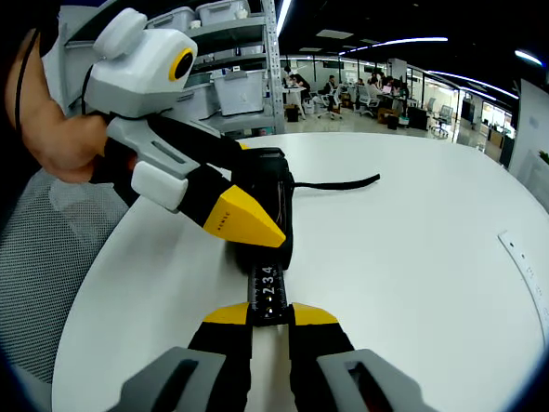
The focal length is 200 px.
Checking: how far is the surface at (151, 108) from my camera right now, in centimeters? 11.2 centimeters
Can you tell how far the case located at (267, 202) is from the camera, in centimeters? 13.3 centimeters
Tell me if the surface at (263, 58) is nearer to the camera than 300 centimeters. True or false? true
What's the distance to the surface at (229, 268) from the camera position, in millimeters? 167 millimeters
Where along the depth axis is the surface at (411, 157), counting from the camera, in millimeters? 350 millimeters
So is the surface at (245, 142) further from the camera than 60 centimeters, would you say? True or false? false
